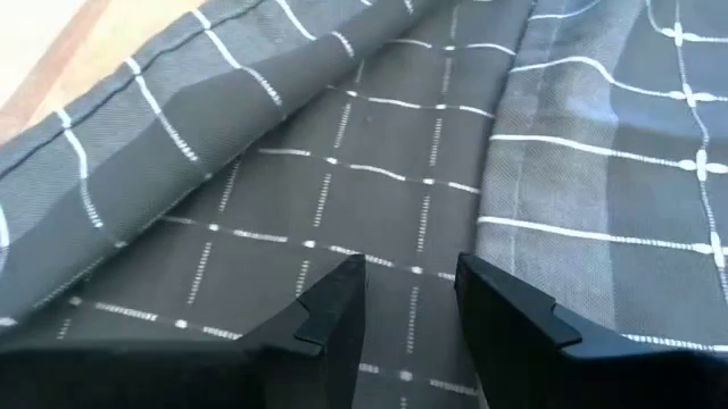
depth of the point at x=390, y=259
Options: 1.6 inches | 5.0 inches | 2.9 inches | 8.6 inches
5.0 inches

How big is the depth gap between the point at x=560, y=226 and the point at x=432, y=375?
0.8 inches.

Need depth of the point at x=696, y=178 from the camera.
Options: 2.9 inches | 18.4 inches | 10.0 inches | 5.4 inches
5.4 inches

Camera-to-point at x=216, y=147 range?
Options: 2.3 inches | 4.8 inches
4.8 inches

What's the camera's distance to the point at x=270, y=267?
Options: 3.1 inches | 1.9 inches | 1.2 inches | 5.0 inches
5.0 inches

